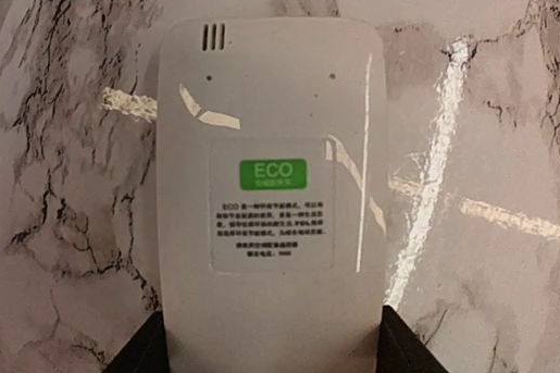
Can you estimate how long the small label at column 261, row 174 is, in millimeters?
around 15mm
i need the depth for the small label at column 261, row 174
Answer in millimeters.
around 80mm
